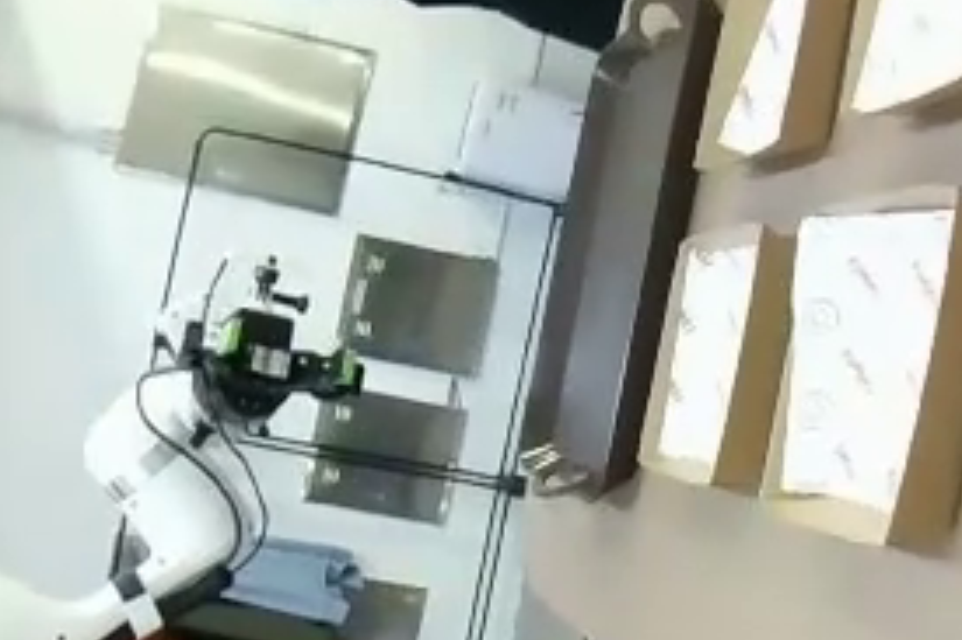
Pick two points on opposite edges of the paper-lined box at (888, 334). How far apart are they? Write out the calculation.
Real size ~ 14.4 cm
Edge pixels: (862, 538), (907, 195)
Size in the image = sqrt((907 - 862)**2 + (538 - 195)**2) = 346 px
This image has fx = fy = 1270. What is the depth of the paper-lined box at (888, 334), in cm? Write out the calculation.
Distance = focal length * real size / size in the image = 1270 * 14.4 / 346 = 52.9 cm
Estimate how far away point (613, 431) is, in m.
0.875
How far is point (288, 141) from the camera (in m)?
4.025
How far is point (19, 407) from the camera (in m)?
3.866
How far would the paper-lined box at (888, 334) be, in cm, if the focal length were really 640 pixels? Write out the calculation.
Distance = focal length * real size / size in the image = 640 * 14.4 / 346 = 26.6 cm
